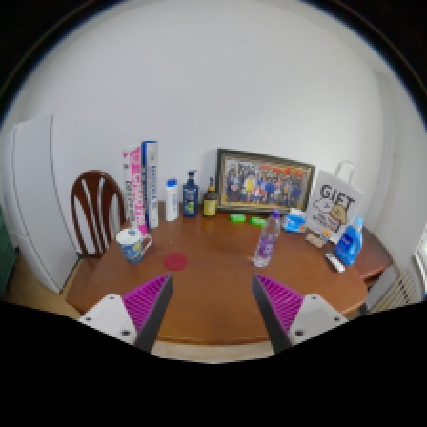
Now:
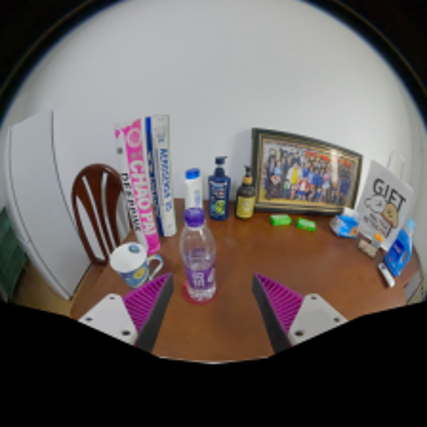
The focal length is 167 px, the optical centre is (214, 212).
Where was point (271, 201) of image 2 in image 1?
[231, 203]
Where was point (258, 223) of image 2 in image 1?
[220, 220]
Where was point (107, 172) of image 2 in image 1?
[104, 177]
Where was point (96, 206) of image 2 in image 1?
[92, 206]
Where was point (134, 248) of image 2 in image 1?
[131, 232]
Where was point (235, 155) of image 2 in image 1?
[203, 169]
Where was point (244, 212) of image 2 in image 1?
[209, 211]
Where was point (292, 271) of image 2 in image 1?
[242, 252]
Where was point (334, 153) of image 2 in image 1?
[286, 166]
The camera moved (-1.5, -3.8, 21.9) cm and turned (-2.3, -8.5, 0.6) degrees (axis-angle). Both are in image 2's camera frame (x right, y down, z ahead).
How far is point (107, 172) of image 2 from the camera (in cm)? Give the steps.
Same point in image 1: (104, 177)
Lens distortion: too large to triangulate
Depth by eye ≈ 61.7 cm
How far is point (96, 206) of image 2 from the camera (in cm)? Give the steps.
Same point in image 1: (92, 206)
Lens distortion: too large to triangulate
Depth by eye ≈ 68.1 cm
